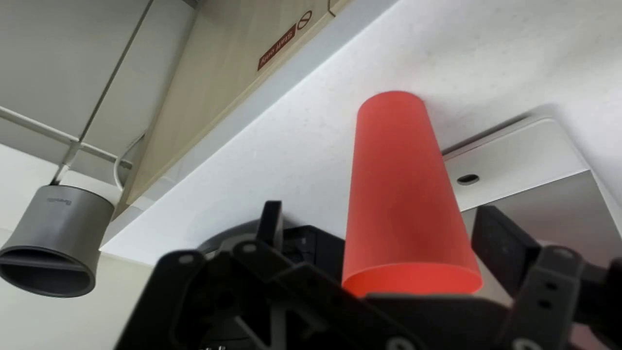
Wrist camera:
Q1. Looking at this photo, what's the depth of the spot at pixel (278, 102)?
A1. 30.8 centimeters

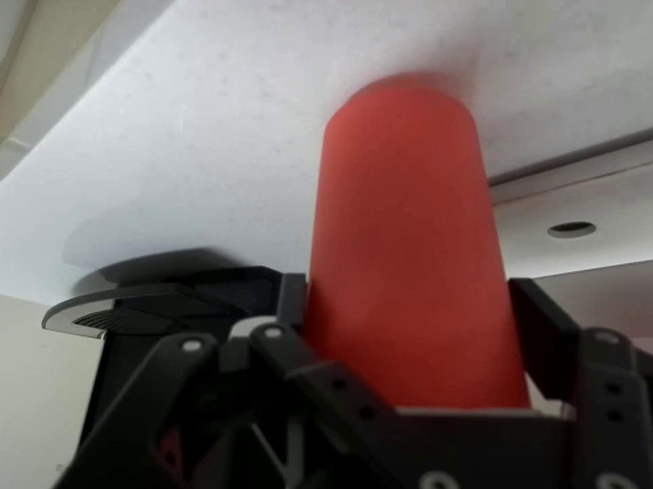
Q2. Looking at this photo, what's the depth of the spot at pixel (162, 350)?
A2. 11.1 centimeters

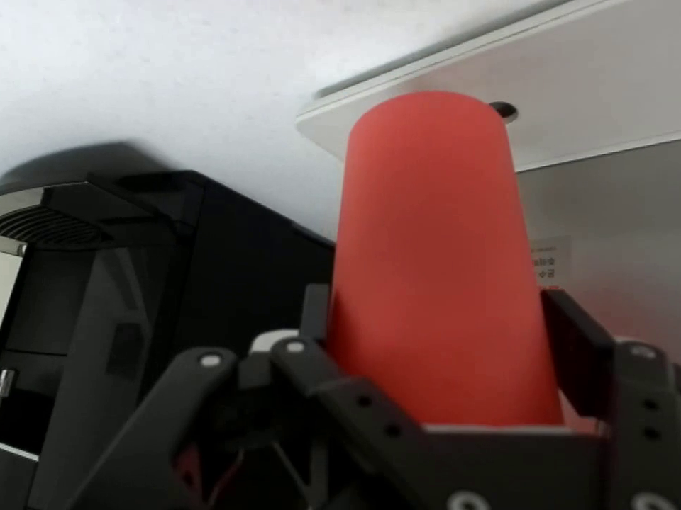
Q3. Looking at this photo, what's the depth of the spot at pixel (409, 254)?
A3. 14.4 centimeters

